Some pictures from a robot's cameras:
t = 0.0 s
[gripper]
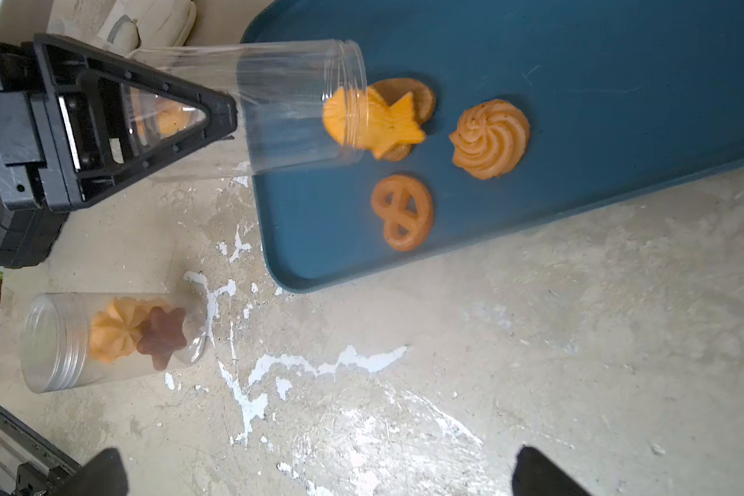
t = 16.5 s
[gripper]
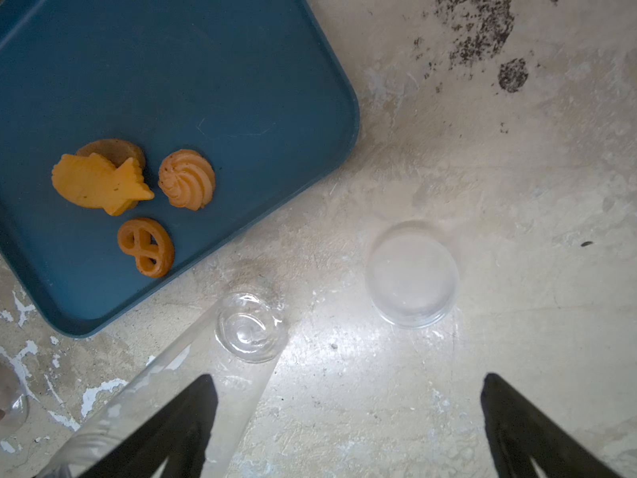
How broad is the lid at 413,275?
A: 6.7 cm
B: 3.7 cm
A
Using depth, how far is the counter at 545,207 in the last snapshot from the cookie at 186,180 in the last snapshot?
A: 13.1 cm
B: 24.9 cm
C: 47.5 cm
B
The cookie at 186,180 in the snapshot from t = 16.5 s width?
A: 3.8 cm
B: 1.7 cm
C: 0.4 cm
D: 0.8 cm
A
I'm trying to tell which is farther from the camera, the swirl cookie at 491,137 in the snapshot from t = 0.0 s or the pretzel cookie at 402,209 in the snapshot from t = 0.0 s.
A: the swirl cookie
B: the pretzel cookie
B
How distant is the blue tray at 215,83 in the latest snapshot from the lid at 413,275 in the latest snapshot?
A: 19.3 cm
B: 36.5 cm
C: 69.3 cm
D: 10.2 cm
A
